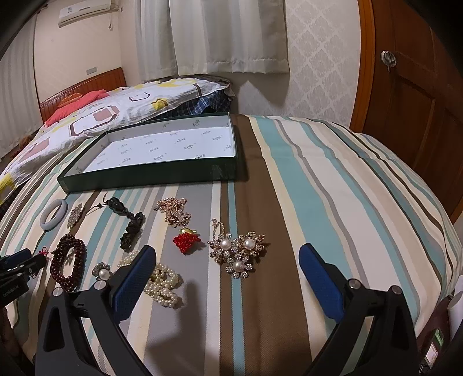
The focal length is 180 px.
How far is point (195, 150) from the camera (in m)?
0.301
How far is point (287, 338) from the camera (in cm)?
9.4
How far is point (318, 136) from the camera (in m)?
0.345
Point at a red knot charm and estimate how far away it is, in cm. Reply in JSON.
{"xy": [187, 240], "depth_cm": 15.5}
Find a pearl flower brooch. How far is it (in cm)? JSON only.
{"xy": [239, 252], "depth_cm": 14.3}
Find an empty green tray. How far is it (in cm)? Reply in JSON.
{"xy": [145, 179], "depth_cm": 22.8}
